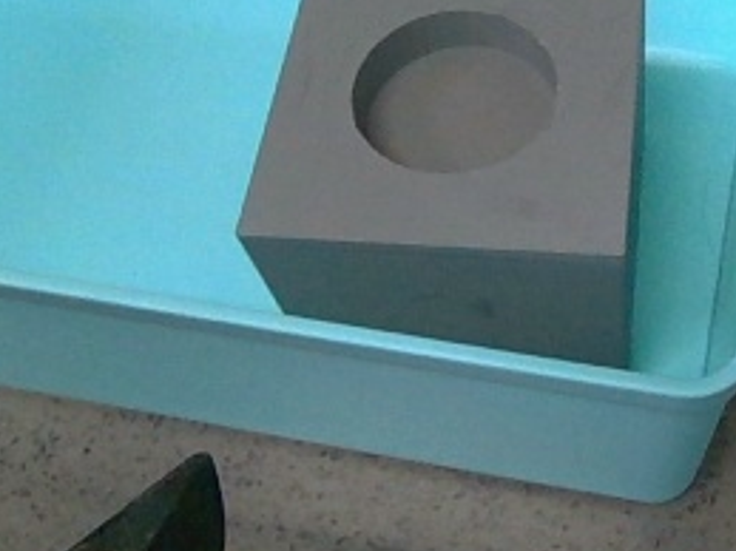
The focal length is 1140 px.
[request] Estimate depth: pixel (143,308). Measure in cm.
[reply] 24.1 cm
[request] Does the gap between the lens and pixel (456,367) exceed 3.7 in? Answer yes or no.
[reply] yes
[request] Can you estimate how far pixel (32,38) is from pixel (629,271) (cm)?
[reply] 25.0 cm
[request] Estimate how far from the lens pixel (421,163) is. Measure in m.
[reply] 0.279 m
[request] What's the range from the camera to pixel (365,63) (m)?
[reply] 0.288 m
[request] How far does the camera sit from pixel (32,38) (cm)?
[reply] 42.3 cm
